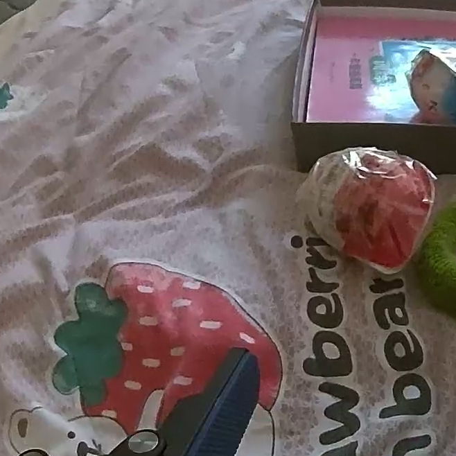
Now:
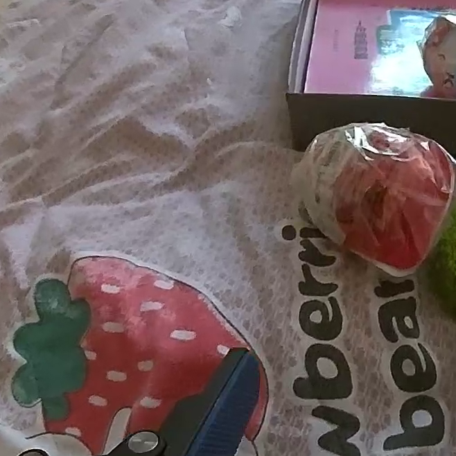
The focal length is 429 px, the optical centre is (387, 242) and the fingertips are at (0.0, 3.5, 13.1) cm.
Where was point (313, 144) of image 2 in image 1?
[315, 166]
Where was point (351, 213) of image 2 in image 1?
[348, 223]
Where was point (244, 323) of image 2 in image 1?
[261, 315]
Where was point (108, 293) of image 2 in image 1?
[144, 293]
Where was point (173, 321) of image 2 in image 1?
[201, 314]
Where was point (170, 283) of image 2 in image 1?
[197, 284]
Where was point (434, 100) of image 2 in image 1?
[421, 125]
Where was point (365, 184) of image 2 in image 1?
[359, 199]
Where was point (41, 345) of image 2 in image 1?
[80, 339]
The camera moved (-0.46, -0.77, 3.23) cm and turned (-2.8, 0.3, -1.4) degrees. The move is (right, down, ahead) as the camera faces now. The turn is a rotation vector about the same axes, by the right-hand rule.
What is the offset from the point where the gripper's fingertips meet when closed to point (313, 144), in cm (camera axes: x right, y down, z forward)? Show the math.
Same point in image 1: (315, 166)
Lens distortion: small
Without the rotation = (315, 166) rotated by (2.8, -0.3, 1.4) degrees = (314, 142)
Shift in y = 142 - 144 = -2 px, too small to triangulate
Estimated depth ≈ 16.9 cm
Right of the camera ≈ -3.0 cm
Down from the camera ≈ -4.0 cm
Offset = (right, down, depth) - fingertips = (-3.0, -4.0, 16.9) - (0.0, 3.5, 13.1) = (-3.0, -7.5, 3.8) cm
Between the fingers? no
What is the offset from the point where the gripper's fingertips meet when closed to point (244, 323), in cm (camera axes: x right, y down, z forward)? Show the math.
Same point in image 1: (261, 315)
Lens distortion: small
Without the rotation = (261, 315) rotated by (2.8, -0.3, 1.4) degrees = (258, 291)
Shift in y = 291 - 323 = -32 px
Pixels from centre = 291 - 242 = 49 px
Depth = (focal length × move down - pixels from centre × move ahead) / shift = (429 × (-0.77) - 49 × 3.23) / (-32) = (-330.33 - 158.27) / (-32) = -488.6 / (-32) = 15.3 cm
Right of the camera ≈ -5.3 cm
Down from the camera ≈ 3.0 cm
Offset = (right, down, depth) - fingertips = (-5.3, 3.0, 15.3) - (0.0, 3.5, 13.1) = (-5.3, -0.5, 2.2) cm
Between the fingers? no
